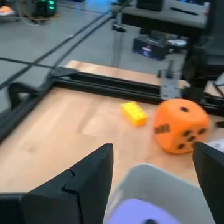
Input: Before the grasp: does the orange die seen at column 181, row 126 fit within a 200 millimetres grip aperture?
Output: Yes.
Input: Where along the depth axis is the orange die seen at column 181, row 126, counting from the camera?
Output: 13.6 inches.
